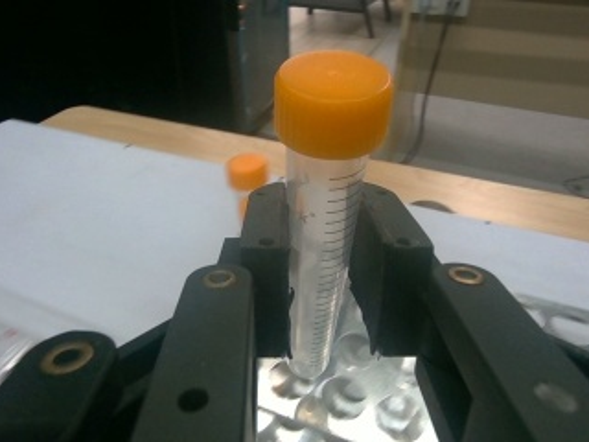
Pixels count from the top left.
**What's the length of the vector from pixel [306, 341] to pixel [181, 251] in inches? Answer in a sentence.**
It's about 10 in.

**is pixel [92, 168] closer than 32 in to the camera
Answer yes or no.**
yes

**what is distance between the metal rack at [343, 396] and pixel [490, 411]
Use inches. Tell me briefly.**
approx 5 in

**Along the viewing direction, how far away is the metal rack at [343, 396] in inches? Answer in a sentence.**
It's roughly 6 in from the lens.

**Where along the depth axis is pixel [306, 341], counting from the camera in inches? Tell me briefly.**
Approximately 5 in.

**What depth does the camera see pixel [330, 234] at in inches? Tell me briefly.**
Roughly 3 in from the viewpoint.

